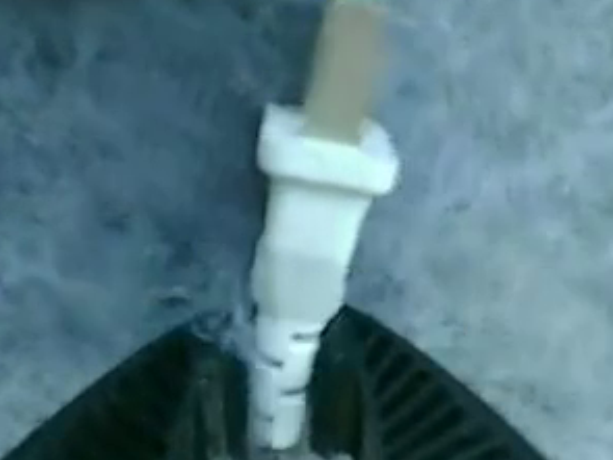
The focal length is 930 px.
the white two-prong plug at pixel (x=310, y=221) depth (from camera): 0.118 m
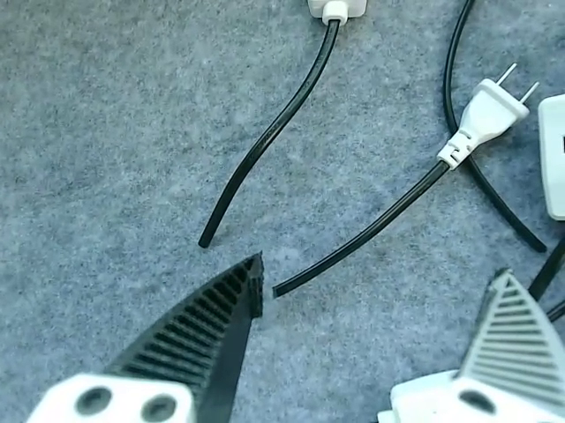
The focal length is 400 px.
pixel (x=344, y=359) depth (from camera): 0.183 m
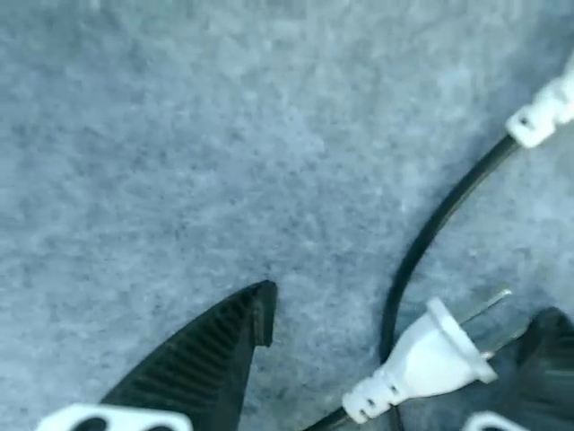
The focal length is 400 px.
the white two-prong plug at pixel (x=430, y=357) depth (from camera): 0.111 m
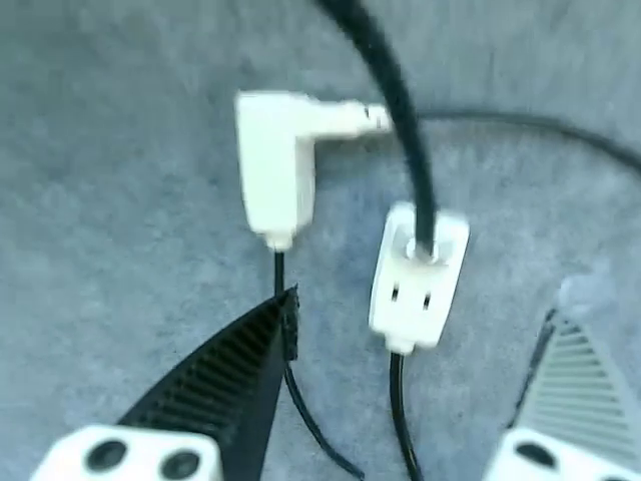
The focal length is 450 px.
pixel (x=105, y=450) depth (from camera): 0.074 m
